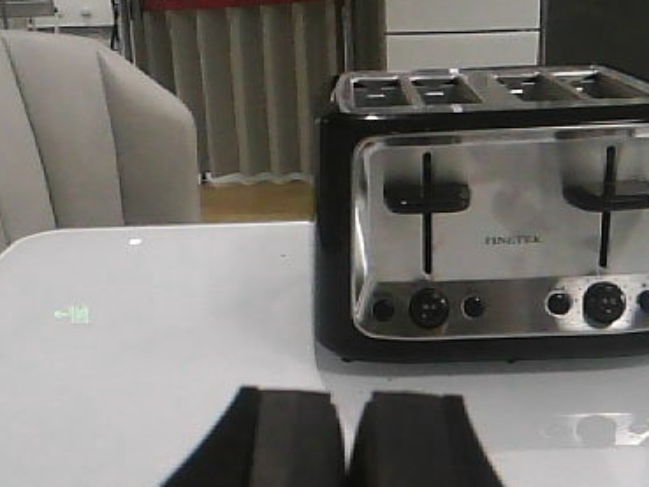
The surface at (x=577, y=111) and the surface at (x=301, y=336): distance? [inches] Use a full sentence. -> In the real scene, the surface at (x=577, y=111) and the surface at (x=301, y=336) are separated by 10.1 inches, point to point.
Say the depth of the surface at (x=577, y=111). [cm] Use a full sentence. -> The camera sees the surface at (x=577, y=111) at a depth of 52.7 centimeters.
